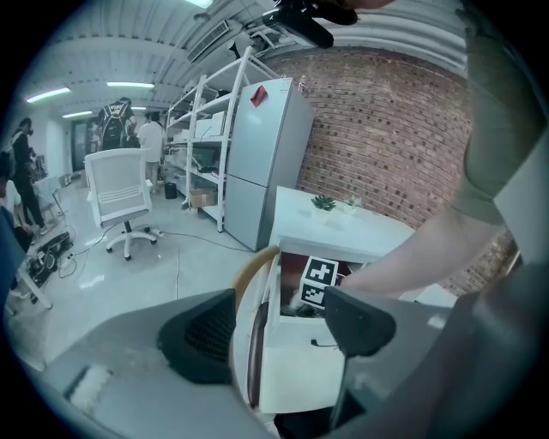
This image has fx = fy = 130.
Tell me the distance between point (216, 205) and point (250, 190). Give it in mm. A rough figure will do. Number only.
747

How far apart, point to point, are point (217, 259) and point (170, 260) in mm? A rough figure will do. Number only.
398

How far is point (170, 260) from where the picture was taken in mm? A rough figure will do. Number only.
853

Could you estimate how far point (284, 278) is from the camera in mm? A rough figure will do. Number only.
454

As seen in the photo, which lies farther from the camera: point (360, 147) or point (216, 205)?
point (216, 205)

Checking: how far is point (184, 118) from my camera right now in mm? A rough figure will do. Number only.
1416

